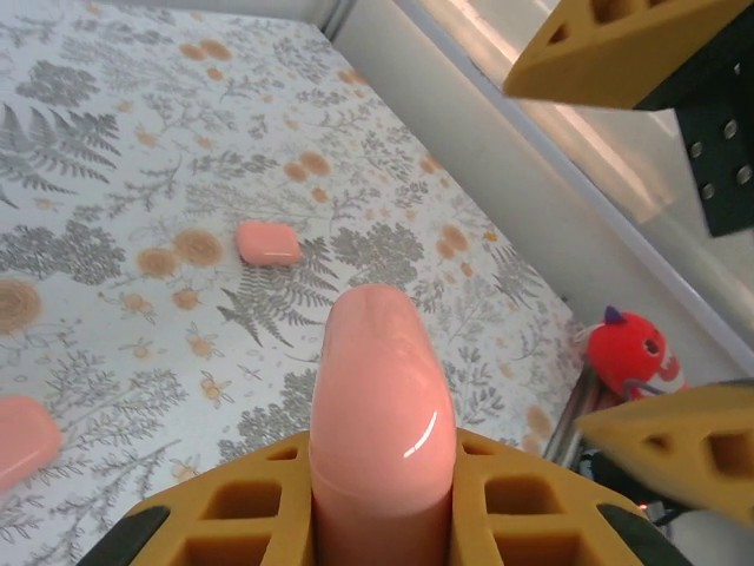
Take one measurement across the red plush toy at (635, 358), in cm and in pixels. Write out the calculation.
Real span ≈ 9.7 cm
Endpoints: (608, 386), (660, 334)
Apparent span = sqrt((660 - 608)^2 + (386 - 334)^2) = 74 px
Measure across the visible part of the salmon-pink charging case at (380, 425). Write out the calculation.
Real span ≈ 2.2 cm
Endpoints: (311, 425), (455, 425)
Apparent span = 455 - 311 = 144 px
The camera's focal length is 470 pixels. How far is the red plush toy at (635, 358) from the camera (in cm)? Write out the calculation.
Distance = focal length * real span / apparent span = 470 * 9.7 / 74 = 61.6 cm
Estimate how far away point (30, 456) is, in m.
0.248
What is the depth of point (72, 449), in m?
0.275
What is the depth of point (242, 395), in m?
0.352
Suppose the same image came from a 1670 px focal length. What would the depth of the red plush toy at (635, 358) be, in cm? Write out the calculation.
Distance = focal length * real span / apparent span = 1670 * 9.7 / 74 = 218.9 cm
